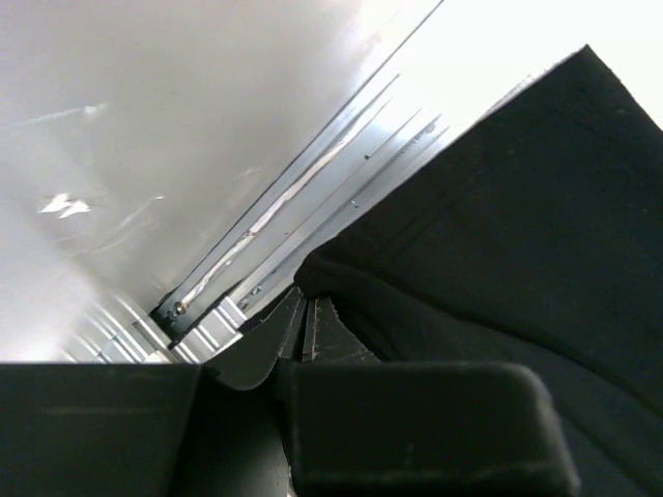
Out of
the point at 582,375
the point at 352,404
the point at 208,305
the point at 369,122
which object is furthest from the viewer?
the point at 208,305

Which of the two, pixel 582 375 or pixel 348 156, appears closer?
pixel 582 375

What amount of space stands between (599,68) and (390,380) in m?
0.237

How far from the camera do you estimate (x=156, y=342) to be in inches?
14.02

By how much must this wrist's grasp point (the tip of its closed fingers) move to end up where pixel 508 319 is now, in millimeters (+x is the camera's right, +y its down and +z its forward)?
(95, 16, 46)

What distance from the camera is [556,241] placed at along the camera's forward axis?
0.201m

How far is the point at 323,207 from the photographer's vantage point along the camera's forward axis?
299 millimetres

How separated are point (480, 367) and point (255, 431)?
0.104 ft

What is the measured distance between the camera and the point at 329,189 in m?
0.294

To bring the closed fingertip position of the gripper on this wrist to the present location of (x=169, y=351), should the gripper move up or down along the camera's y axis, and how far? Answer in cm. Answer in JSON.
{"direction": "down", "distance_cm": 7.0}

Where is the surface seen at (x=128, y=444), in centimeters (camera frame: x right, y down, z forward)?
(-1.4, 1.4, 3.0)

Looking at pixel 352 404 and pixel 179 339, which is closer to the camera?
pixel 352 404

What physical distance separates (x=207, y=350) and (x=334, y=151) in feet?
0.636

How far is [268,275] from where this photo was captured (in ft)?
1.018

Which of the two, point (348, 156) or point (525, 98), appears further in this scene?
point (348, 156)

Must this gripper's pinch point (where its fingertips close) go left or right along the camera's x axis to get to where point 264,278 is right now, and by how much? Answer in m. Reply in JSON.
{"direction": "left", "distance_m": 0.040}

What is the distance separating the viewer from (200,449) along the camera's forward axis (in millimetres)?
38

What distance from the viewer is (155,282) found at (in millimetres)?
341

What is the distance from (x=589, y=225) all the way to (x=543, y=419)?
206 millimetres

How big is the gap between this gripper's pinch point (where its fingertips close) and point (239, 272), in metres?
0.193

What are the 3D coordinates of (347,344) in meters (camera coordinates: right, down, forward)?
(0.005, 0.021, 0.092)

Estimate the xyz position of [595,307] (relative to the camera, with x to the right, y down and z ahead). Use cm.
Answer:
(13.2, 2.7, 19.6)

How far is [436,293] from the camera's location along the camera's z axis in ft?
0.650

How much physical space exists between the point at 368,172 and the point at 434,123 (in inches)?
2.10

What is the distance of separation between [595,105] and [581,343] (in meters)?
0.118

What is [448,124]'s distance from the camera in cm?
25.8

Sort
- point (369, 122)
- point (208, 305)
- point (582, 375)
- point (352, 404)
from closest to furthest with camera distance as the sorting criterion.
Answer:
point (352, 404) → point (582, 375) → point (369, 122) → point (208, 305)
